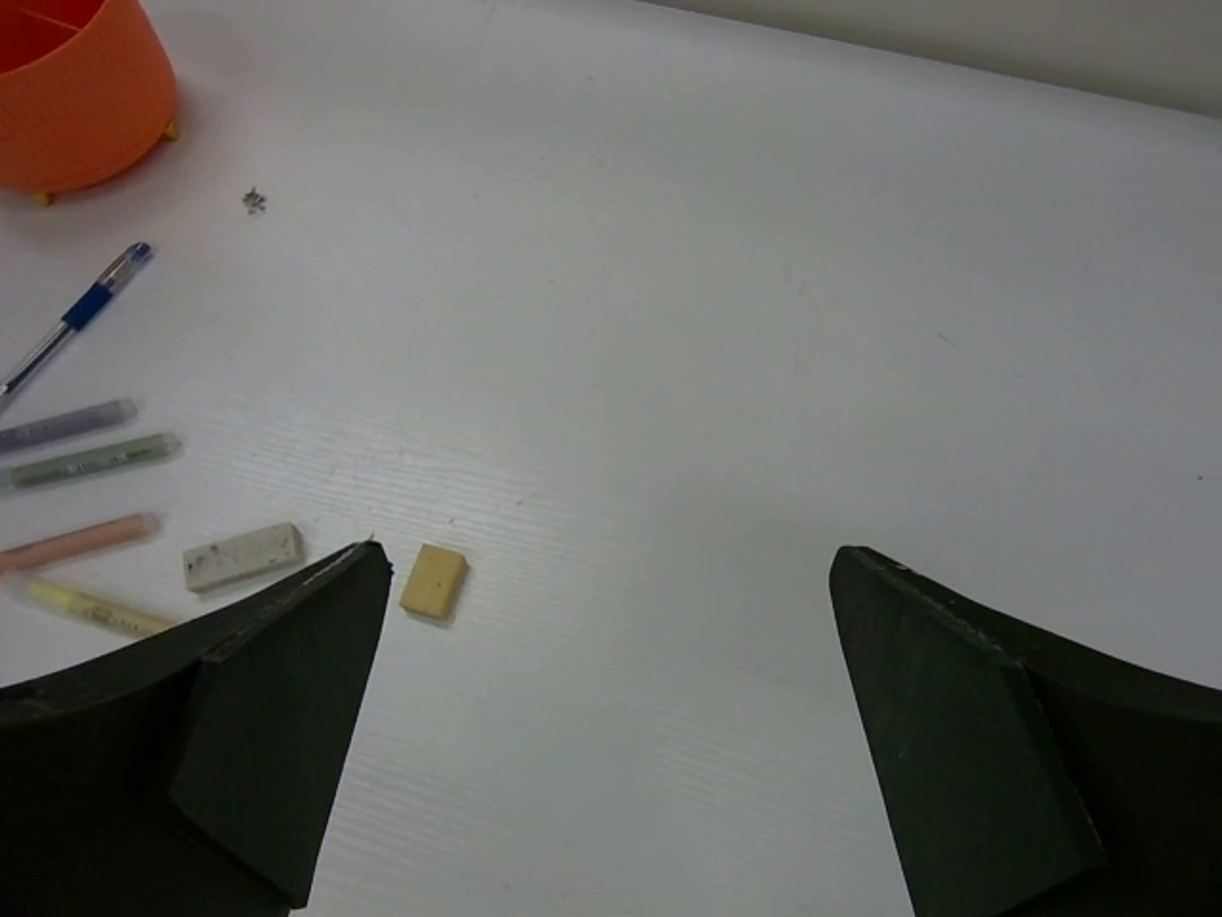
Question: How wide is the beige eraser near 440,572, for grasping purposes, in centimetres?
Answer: 2.4 cm

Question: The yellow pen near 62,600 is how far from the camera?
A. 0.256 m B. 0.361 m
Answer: B

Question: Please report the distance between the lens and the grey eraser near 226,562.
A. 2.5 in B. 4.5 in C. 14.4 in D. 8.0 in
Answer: C

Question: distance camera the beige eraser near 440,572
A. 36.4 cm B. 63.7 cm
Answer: A

